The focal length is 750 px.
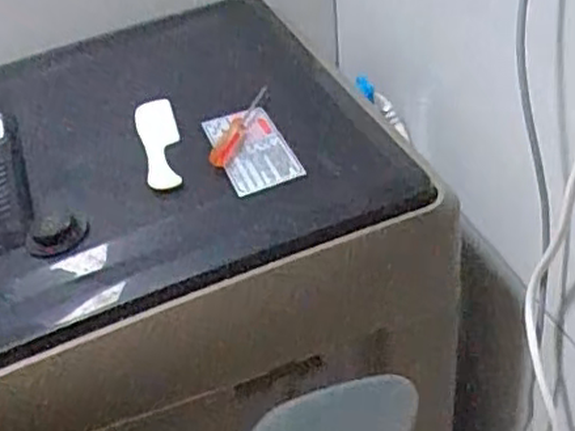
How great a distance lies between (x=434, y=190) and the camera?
618 mm

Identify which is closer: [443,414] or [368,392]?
[368,392]

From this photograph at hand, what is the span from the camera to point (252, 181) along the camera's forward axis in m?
0.649

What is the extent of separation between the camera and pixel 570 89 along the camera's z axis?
0.741 m

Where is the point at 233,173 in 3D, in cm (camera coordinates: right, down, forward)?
(-4.6, -3.6, 66.4)

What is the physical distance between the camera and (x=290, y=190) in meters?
0.641

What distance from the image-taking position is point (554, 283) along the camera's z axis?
0.648 meters

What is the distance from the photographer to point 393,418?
362 mm

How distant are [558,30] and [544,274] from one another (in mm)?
228

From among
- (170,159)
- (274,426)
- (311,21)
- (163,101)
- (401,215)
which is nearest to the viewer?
(274,426)

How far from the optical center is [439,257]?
0.615 m

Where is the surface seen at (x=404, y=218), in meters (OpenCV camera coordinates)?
(0.094, 0.002, 0.603)

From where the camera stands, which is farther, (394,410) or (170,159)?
(170,159)

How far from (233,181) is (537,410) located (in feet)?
1.353

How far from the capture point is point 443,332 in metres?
0.637

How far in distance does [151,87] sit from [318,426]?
52.1 centimetres

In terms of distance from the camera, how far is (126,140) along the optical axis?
0.735 m

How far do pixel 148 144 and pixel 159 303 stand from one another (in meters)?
0.184

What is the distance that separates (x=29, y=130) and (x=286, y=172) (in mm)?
323

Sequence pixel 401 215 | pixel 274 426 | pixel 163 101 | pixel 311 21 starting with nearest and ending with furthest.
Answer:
1. pixel 274 426
2. pixel 401 215
3. pixel 163 101
4. pixel 311 21

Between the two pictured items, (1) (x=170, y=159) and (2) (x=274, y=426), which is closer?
(2) (x=274, y=426)

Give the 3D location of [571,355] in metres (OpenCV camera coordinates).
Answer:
(0.253, 0.125, 0.654)

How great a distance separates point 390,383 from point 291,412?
5.7 cm
